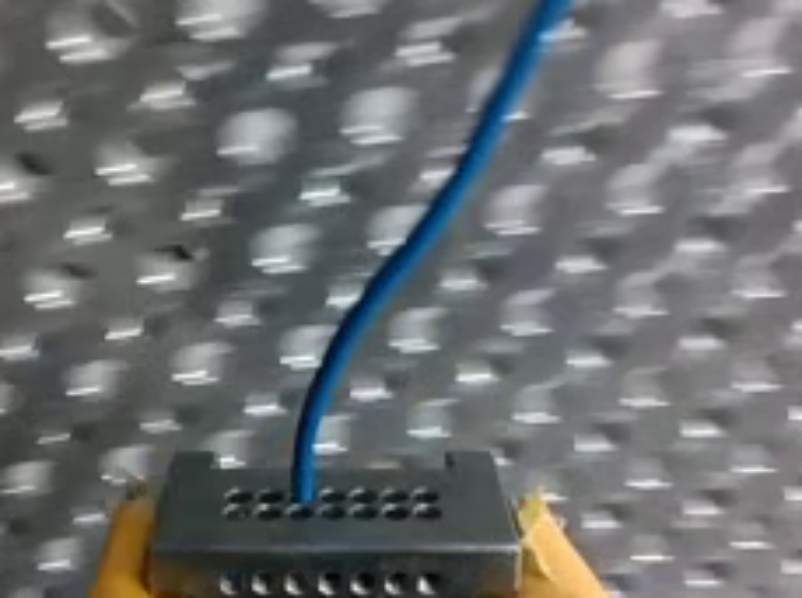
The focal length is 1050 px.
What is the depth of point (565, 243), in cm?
18.0
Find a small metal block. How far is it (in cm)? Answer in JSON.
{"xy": [362, 568], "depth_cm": 11.8}
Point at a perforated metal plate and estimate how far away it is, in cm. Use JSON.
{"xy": [1, 183], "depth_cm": 17.1}
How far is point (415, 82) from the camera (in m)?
0.164
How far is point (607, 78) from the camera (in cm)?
16.4
